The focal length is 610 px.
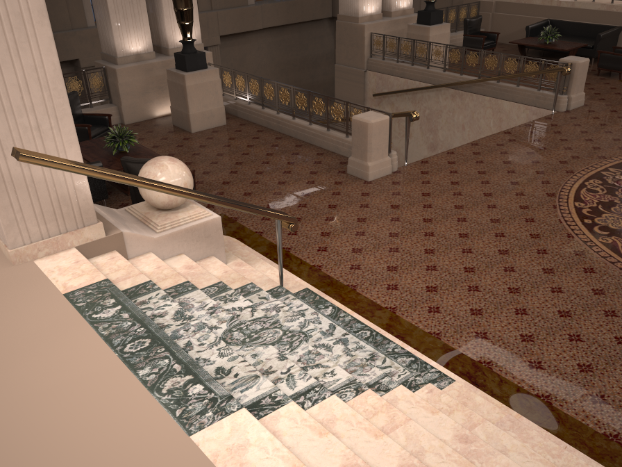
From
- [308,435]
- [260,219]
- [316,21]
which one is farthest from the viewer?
[316,21]

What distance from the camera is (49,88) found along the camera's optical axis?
4.45 m

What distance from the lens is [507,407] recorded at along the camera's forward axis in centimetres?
445

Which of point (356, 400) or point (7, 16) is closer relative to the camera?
point (356, 400)

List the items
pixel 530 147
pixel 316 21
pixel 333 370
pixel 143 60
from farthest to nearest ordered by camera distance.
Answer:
1. pixel 316 21
2. pixel 143 60
3. pixel 530 147
4. pixel 333 370

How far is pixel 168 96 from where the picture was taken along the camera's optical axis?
11734mm

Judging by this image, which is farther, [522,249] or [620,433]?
[522,249]

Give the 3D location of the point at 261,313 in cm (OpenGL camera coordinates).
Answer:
(-38, -61, -464)

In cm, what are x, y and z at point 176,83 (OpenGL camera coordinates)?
(-228, 252, -1068)

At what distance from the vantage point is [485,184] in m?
8.30

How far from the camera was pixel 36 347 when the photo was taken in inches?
145

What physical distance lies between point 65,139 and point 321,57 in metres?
19.3

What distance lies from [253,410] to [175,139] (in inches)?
310

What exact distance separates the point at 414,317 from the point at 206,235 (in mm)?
2052

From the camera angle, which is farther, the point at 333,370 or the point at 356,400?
the point at 333,370

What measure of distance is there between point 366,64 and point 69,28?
821 centimetres

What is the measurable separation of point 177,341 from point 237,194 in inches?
177

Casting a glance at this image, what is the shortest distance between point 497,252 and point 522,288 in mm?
744

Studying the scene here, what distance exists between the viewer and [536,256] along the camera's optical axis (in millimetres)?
6513

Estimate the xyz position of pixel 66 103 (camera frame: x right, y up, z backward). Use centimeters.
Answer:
(-177, 94, -455)

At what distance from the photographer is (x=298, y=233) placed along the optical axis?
718 centimetres

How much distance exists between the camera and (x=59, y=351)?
3.64 metres

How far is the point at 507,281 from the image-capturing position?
19.9 ft
